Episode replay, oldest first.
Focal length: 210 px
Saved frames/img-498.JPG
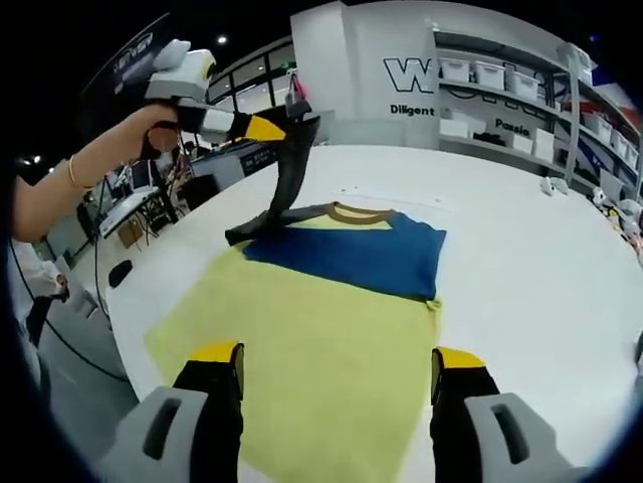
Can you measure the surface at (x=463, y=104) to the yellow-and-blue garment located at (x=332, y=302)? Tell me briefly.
Around 262.1 cm.

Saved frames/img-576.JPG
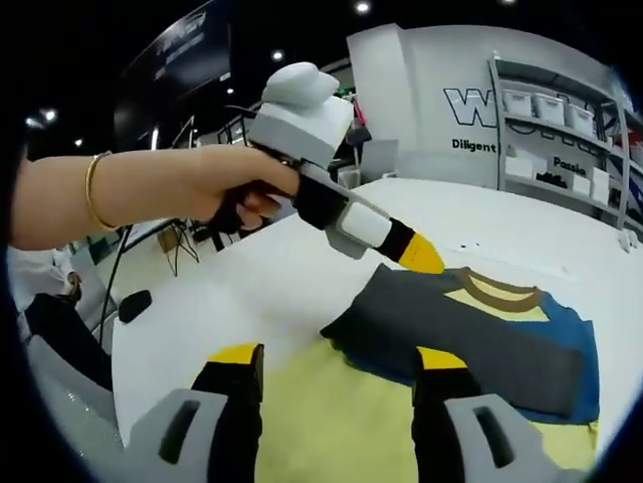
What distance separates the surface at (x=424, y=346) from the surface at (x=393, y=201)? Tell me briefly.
Roughly 52.0 cm in a straight line.

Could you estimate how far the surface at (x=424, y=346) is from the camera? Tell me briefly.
17.8 cm from the camera.

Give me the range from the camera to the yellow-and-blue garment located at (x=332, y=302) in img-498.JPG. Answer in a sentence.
It's 24.9 cm away.

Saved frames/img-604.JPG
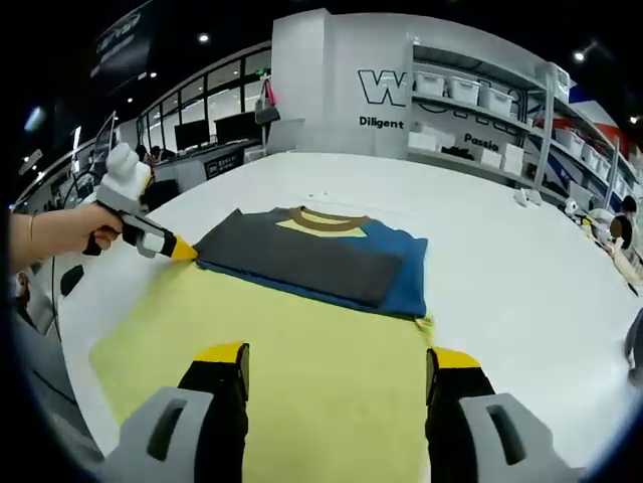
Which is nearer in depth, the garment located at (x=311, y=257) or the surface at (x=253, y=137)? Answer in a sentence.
The garment located at (x=311, y=257) is nearer the lens.

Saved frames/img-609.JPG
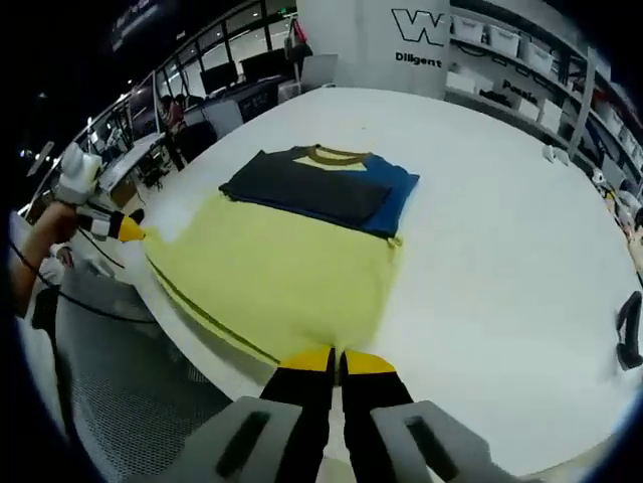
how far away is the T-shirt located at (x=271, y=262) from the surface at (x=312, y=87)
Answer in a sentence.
I'd say 240.5 cm.

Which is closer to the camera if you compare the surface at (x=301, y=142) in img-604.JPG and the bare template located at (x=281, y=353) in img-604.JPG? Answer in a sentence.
The bare template located at (x=281, y=353) in img-604.JPG is in front.

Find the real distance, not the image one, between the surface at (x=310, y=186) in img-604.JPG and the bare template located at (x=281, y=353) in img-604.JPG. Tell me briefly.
~43.7 cm

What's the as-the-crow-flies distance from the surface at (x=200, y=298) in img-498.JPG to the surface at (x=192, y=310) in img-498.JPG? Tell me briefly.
Approximately 2.5 cm.

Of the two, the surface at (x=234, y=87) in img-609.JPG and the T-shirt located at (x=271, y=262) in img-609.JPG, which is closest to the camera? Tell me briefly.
the T-shirt located at (x=271, y=262) in img-609.JPG

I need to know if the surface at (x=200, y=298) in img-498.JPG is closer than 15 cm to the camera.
no

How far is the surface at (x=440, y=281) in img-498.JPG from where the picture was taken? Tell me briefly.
24.9 cm.

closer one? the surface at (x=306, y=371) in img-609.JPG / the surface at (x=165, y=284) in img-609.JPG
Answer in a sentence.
It looks like the surface at (x=306, y=371) in img-609.JPG is nearer.

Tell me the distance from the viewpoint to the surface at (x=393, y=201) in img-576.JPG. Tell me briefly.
Looks like 62.5 cm.

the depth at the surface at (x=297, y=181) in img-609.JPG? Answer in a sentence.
It's about 34.5 cm away.

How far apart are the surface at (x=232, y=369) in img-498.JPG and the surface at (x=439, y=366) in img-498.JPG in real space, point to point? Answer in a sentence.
I'd say 9.5 cm.

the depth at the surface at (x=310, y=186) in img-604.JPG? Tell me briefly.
About 52.0 cm from the camera.

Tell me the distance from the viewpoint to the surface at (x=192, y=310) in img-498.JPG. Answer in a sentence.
The surface at (x=192, y=310) in img-498.JPG sits about 25.8 cm away.

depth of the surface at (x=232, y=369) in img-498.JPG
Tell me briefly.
7.5 cm, roughly.

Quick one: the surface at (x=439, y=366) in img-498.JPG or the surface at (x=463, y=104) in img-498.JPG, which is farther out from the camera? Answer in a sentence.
The surface at (x=463, y=104) in img-498.JPG is the farther one.

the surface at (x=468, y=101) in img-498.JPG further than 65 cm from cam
yes

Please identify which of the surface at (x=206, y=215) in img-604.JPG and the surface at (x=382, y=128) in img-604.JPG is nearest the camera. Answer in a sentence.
The surface at (x=206, y=215) in img-604.JPG sits closer.

